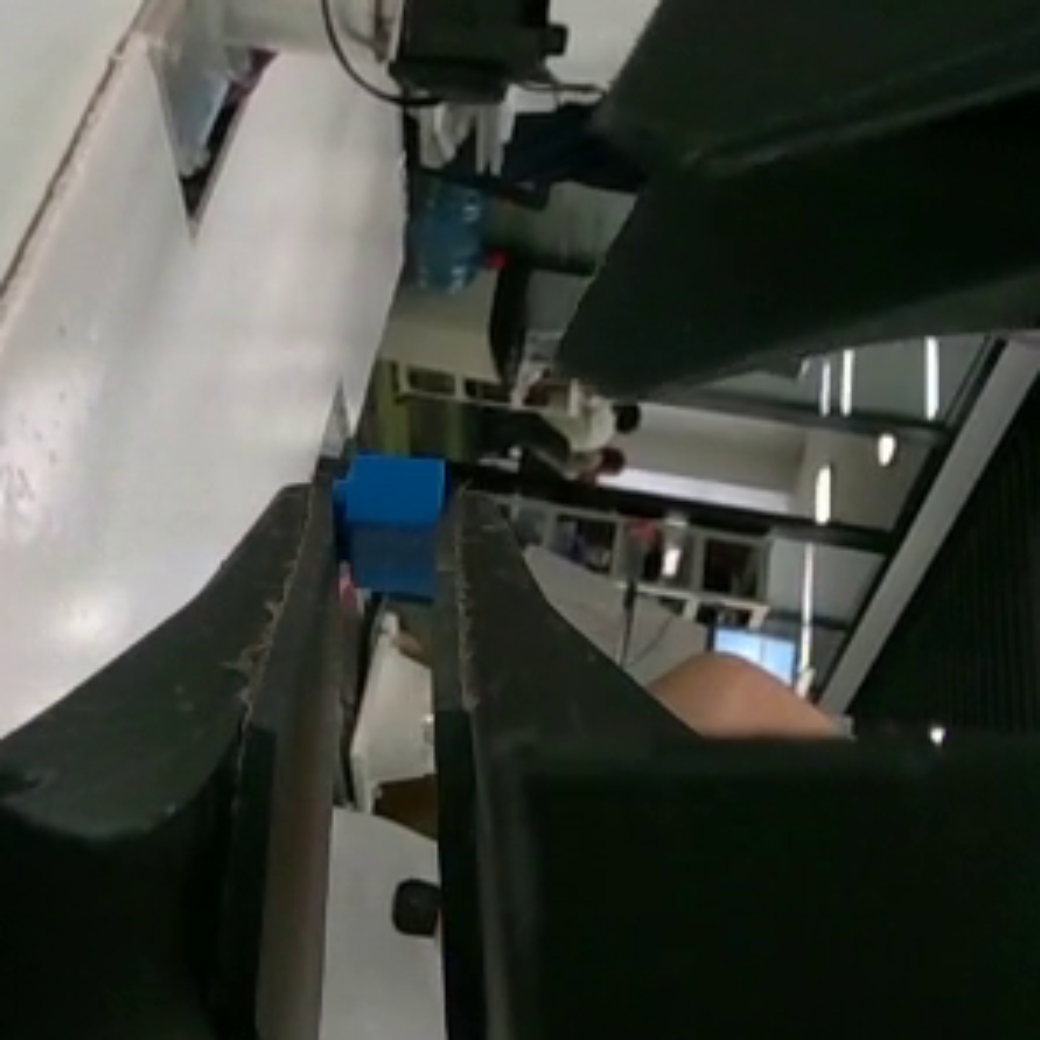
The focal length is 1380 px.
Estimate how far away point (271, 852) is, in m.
0.087
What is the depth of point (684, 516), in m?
5.632
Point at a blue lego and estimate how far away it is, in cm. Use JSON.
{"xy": [390, 516], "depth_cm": 13.4}
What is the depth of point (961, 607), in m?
5.052
